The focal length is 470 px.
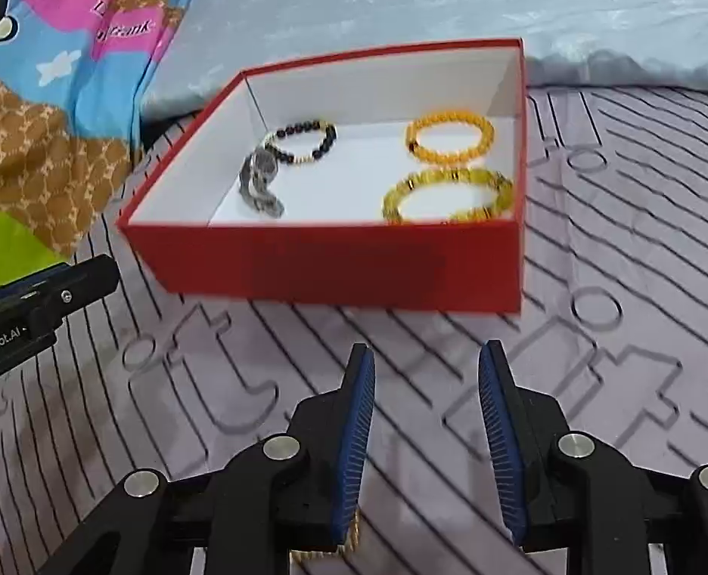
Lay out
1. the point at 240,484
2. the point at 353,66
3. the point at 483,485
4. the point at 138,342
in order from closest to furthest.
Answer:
the point at 240,484 < the point at 483,485 < the point at 138,342 < the point at 353,66

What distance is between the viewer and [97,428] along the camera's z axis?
0.248m

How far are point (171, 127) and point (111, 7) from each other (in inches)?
11.88

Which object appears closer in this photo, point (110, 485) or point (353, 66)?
point (110, 485)

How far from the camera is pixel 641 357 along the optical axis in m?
0.185

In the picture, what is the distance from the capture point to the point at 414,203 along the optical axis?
0.286 metres

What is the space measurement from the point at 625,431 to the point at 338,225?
0.152m

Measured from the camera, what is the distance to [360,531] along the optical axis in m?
0.181

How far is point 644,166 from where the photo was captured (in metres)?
0.252

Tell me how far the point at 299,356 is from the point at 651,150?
0.847 feet

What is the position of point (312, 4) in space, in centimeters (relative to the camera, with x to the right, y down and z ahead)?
(-6.2, -34.2, 49.8)

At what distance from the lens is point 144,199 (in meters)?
0.276

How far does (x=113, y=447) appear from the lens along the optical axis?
23.8 centimetres

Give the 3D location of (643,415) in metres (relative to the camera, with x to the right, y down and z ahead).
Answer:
(0.122, 0.059, 0.170)

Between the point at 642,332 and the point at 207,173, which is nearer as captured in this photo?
the point at 642,332

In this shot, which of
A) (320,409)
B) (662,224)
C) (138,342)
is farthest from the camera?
(138,342)

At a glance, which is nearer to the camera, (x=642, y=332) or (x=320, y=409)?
(x=320, y=409)

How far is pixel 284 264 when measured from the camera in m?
0.233

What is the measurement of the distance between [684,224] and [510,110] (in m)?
0.156

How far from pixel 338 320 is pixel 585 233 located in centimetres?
14.4

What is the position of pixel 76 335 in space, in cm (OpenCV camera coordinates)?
(-20.6, 3.9, 30.2)

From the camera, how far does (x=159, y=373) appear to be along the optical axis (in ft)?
0.857

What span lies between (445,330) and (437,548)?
105 mm
